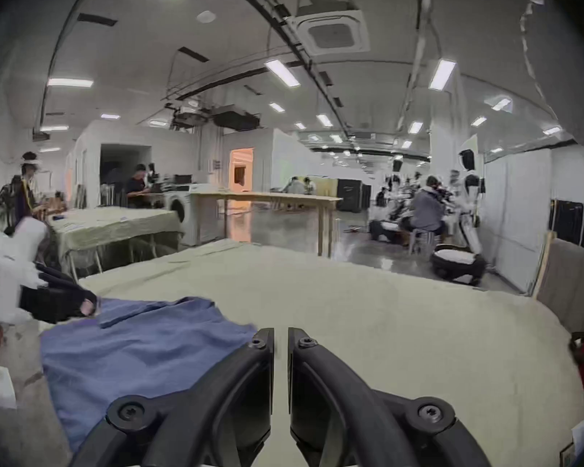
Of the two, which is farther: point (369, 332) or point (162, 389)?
point (369, 332)

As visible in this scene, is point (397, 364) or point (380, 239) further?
point (380, 239)

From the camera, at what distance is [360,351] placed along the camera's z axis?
40.8 centimetres

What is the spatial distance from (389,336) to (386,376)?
0.487 feet

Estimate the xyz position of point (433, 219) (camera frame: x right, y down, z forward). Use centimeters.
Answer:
(199.5, -22.1, 247.0)

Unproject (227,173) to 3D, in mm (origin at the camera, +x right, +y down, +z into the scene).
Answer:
(-2599, -2455, 7828)

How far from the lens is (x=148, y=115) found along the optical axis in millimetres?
5228

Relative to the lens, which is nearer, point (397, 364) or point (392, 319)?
point (397, 364)

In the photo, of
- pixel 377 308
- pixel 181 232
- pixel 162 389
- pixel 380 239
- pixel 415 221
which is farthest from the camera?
pixel 380 239

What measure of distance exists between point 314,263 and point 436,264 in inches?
75.95

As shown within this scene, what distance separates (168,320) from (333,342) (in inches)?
16.65

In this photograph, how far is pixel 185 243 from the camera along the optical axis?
2547 mm

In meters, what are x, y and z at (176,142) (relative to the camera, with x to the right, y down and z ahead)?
(-4.313, -3.523, 6.501)

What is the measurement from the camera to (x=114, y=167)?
4.82 m

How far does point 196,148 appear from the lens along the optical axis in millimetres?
7318

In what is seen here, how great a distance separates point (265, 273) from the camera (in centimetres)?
83.3

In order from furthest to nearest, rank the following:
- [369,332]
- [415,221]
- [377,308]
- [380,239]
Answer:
[380,239]
[415,221]
[377,308]
[369,332]

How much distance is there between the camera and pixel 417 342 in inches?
16.76

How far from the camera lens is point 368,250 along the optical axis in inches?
118.97

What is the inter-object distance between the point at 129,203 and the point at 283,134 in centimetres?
594.0

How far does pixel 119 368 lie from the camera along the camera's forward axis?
0.24 meters

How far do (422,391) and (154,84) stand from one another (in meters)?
8.51

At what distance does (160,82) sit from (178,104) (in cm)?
113.7
